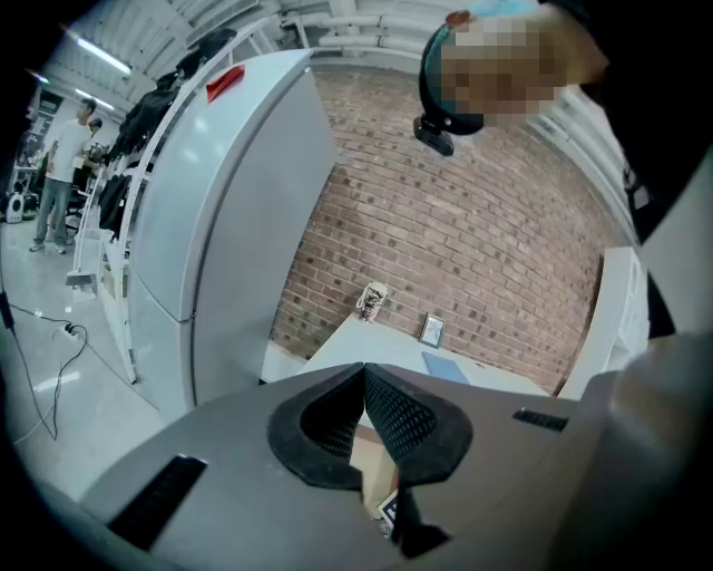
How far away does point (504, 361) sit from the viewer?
0.767 m

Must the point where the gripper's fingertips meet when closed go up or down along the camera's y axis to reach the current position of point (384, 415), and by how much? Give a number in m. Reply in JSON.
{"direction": "down", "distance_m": 0.023}

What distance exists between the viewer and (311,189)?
67.5cm

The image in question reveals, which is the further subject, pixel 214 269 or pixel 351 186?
pixel 351 186

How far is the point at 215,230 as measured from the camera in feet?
1.097

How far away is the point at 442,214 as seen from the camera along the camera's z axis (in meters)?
0.775

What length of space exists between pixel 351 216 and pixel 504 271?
87.1cm

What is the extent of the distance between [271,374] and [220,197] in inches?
38.40

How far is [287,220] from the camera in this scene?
62.1cm

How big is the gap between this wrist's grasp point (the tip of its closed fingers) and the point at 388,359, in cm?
42.3

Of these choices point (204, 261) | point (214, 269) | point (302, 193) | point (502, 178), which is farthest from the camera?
point (502, 178)

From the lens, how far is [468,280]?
0.777 metres

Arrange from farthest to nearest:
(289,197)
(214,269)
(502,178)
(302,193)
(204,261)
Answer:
(502,178) → (302,193) → (289,197) → (214,269) → (204,261)

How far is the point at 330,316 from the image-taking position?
0.865 m

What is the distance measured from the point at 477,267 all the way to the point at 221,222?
3.440 feet

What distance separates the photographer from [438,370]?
0.490m

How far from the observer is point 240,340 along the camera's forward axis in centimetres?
59.1

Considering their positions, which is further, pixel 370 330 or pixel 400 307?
pixel 400 307

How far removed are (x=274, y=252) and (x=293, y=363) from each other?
63.6 cm

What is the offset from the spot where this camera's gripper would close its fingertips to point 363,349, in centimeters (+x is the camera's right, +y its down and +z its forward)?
(0.1, 14.9, 38.0)

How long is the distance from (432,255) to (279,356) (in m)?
1.013

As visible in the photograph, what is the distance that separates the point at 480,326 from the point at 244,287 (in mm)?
1105

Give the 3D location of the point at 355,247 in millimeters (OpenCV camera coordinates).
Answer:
(-24, -181, 833)

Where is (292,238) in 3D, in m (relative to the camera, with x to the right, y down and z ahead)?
(-0.306, -0.201, 0.711)

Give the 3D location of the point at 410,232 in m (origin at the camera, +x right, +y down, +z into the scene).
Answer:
(0.247, -0.250, 0.799)

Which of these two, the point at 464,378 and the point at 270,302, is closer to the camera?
the point at 464,378

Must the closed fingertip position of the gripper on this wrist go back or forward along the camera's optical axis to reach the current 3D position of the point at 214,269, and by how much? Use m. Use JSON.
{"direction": "forward", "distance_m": 0.265}
